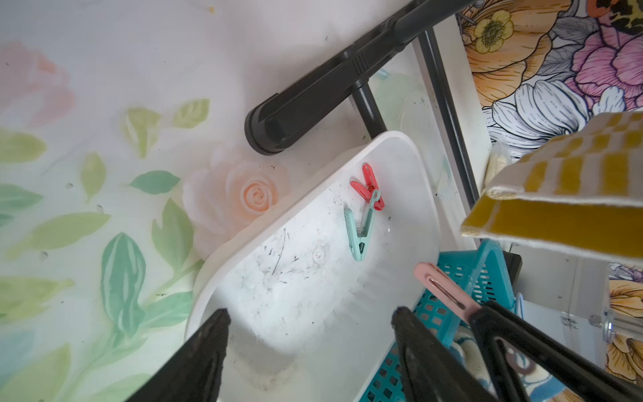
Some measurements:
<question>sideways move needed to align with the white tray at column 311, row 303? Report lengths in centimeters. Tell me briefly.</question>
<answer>Looks like 0.3 centimeters left.</answer>
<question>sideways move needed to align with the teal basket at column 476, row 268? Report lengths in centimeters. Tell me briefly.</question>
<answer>Looks like 15.8 centimeters right.</answer>
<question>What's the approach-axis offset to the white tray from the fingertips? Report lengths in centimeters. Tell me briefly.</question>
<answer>About 9.7 centimeters along the axis.</answer>
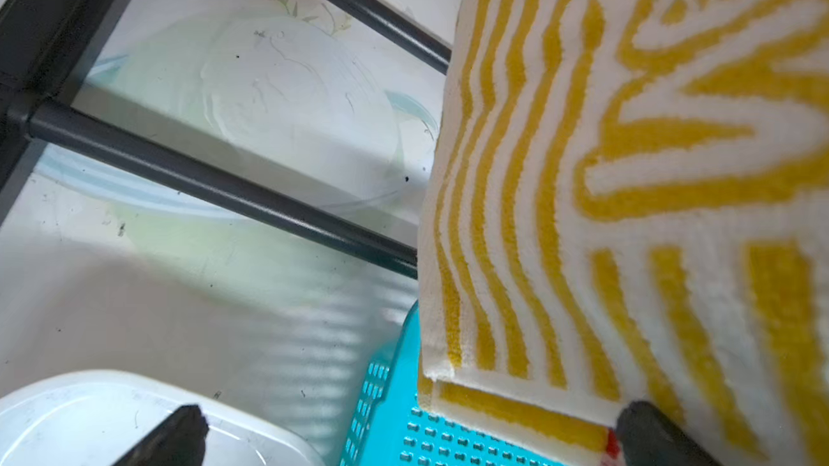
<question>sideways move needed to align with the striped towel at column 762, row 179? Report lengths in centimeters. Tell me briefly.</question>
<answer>Looks like 5.8 centimeters right.</answer>
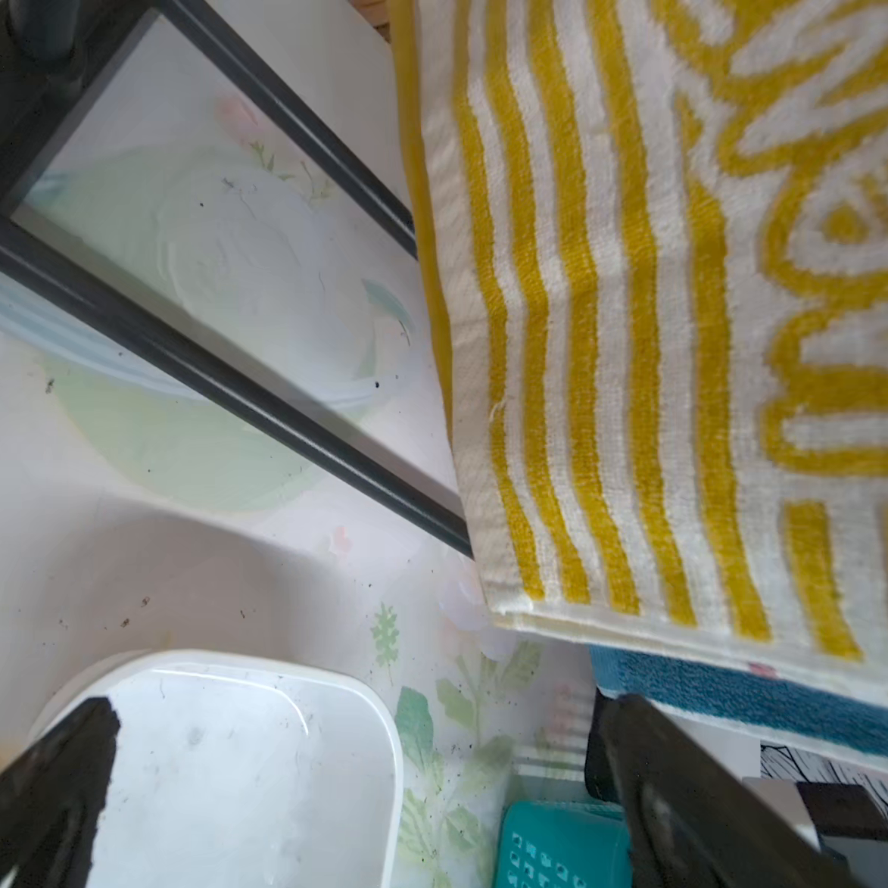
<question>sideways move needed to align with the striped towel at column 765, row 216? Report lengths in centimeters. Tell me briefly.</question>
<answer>Looks like 7.7 centimeters right.</answer>
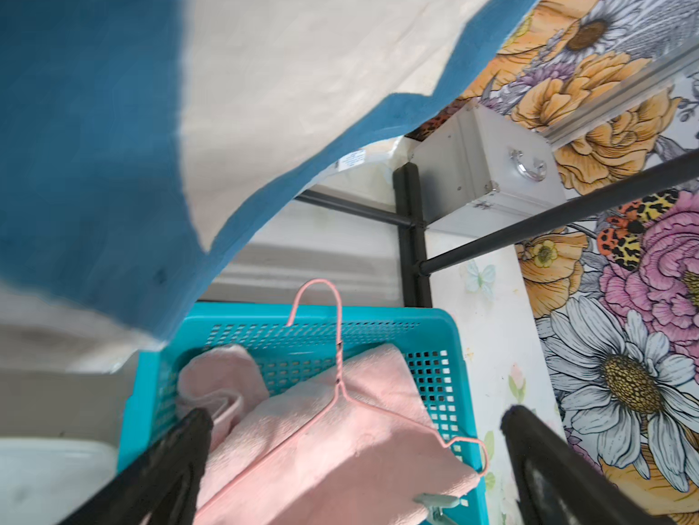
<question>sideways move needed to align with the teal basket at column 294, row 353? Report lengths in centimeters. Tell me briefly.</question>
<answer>Looks like 8.5 centimeters left.</answer>
